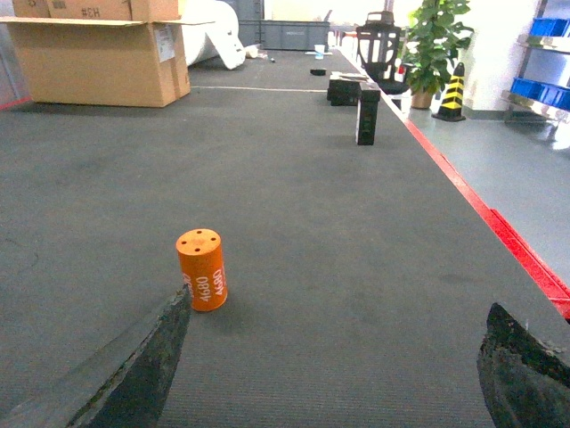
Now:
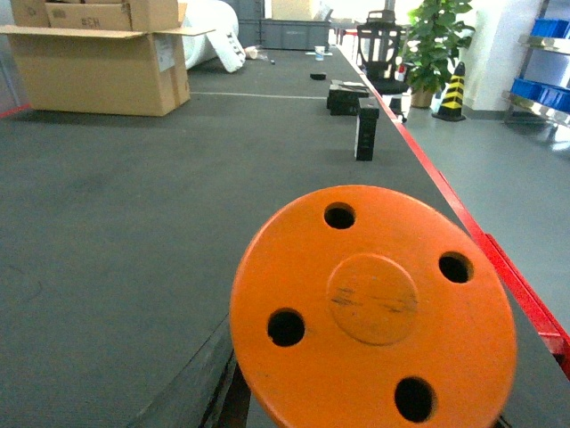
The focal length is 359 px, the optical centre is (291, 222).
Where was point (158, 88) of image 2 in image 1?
[159, 78]
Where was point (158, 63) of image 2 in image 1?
[157, 53]
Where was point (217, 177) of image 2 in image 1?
[218, 160]
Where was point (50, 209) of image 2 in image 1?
[48, 189]
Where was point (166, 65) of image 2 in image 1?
[166, 56]
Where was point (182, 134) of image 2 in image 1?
[182, 122]
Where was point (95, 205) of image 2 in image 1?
[94, 185]
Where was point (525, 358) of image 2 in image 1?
[535, 322]
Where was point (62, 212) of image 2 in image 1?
[61, 191]
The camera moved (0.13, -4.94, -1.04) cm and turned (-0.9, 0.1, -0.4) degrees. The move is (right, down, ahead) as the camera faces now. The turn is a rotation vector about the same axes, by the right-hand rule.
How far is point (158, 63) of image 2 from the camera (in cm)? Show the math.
Same point in image 1: (157, 53)
Lens distortion: small
Corrected for the turn = (157, 53) rotated by (0.9, -0.1, 0.4) degrees = (156, 45)
Parallax in y = 45 - 63 = -18 px
Pixels from centre = 45 - 222 = -177 px
Depth = (focal length * move down - pixels from centre * move ahead) / parallax = (359 * (-4.94) - (-177) * (-1.04)) / (-18) = (-1773.46 - 184.08) / (-18) = -1957.54 / (-18) = 108.8 cm
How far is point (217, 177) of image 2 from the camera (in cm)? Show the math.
Same point in image 1: (218, 160)
Lens distortion: small
Corrected for the turn = (218, 160) rotated by (0.9, -0.1, 0.4) degrees = (218, 154)
Parallax in y = 154 - 177 = -23 px
Pixels from centre = 154 - 222 = -68 px
Depth = (focal length * move down - pixels from centre * move ahead) / parallax = (359 * (-4.94) - (-68) * (-1.04)) / (-23) = (-1773.46 - 70.72) / (-23) = -1844.18 / (-23) = 80.2 cm
